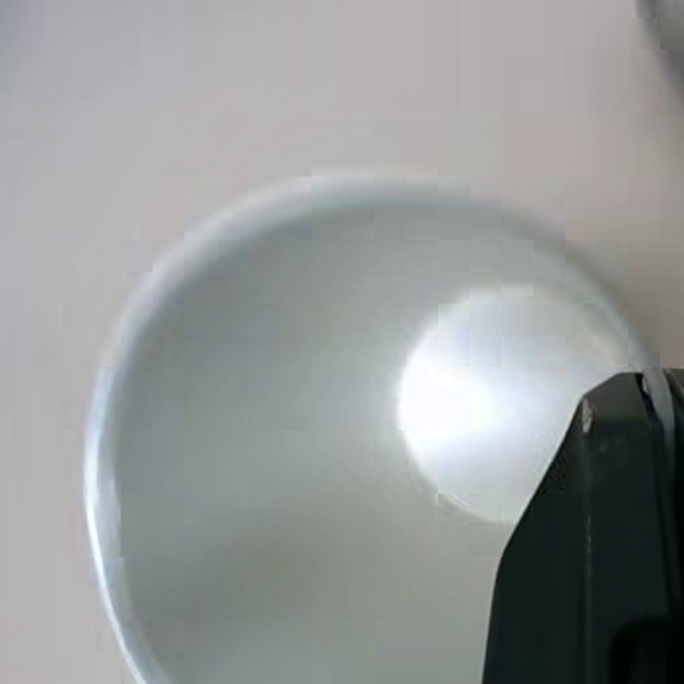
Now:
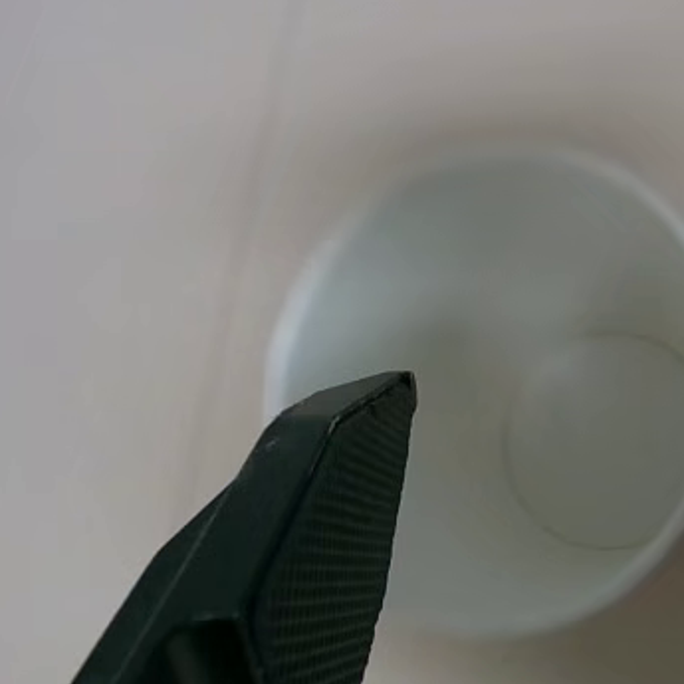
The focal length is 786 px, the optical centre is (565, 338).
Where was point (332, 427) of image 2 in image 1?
on the gripper
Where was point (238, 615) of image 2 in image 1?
on the gripper
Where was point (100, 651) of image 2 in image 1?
on the gripper
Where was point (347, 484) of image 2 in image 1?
on the gripper
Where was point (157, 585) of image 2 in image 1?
on the gripper
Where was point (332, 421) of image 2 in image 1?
on the gripper
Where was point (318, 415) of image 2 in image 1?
on the gripper
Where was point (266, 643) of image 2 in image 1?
on the gripper
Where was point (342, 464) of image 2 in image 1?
on the gripper
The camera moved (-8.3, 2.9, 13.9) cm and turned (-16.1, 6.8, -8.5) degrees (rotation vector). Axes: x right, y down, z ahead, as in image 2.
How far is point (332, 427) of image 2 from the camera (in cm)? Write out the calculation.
Match in image 1: it moves with the camera, so can't triangulate
Depth by eye: about 7.7 cm
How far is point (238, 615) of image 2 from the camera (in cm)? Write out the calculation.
Match in image 1: it moves with the camera, so can't triangulate
Depth by eye: about 5.8 cm
